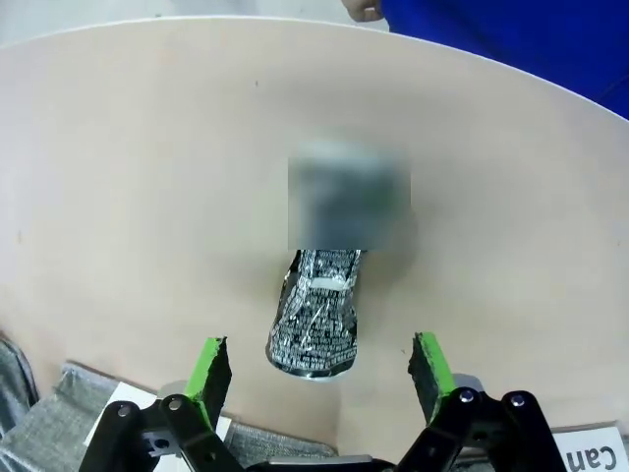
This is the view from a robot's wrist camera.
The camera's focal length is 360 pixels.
Checking pixel <89, 285> against pixel <450, 220>, the one with less depth is pixel <450, 220>.
The camera sees pixel <239, 205> at a depth of 23.3 cm.
The distance from the camera to pixel <74, 46> is 21.9 cm.
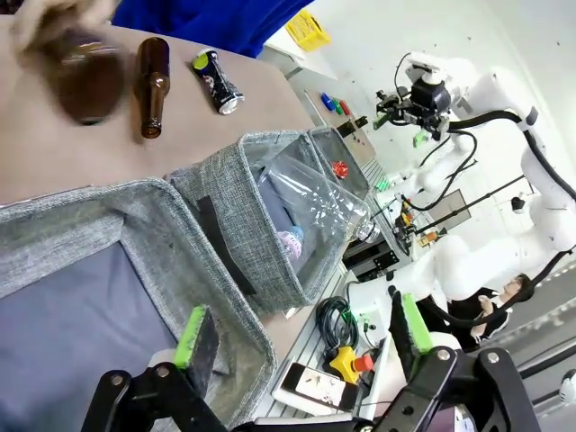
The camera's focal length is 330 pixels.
Checking pixel <399, 253> against pixel <381, 405>, the one with less depth is pixel <381, 405>.
The camera sees pixel <118, 418> at a depth of 7.3 cm.
The distance from the camera to pixel <247, 43> is 85.0 cm.
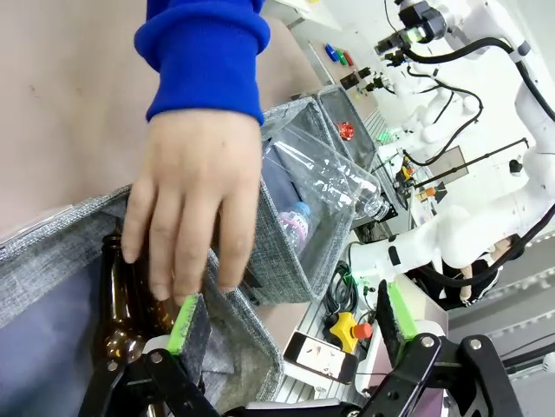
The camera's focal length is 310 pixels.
Checking pixel <46, 137> against pixel <476, 71>, the one with less depth is pixel <46, 137>.
The camera sees pixel <436, 32> at a depth of 51.8 cm.
The distance from the camera to pixel <389, 321> is 11.7 cm.
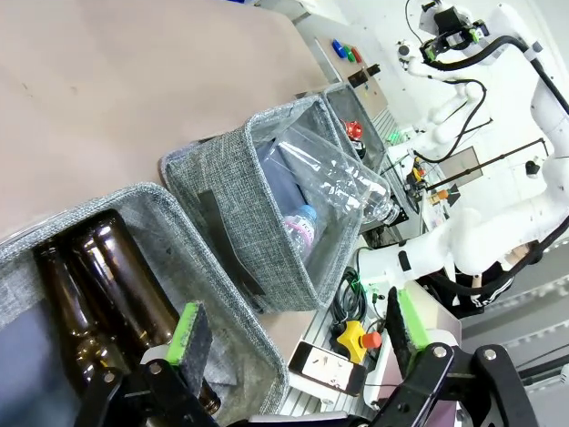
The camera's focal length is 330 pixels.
Checking pixel <160, 25> against pixel <494, 94>, the one with less depth is pixel <160, 25>.
The camera sees pixel <446, 115> at a depth of 165.3 cm.
The distance from the camera to pixel <416, 132> is 198.3 cm.
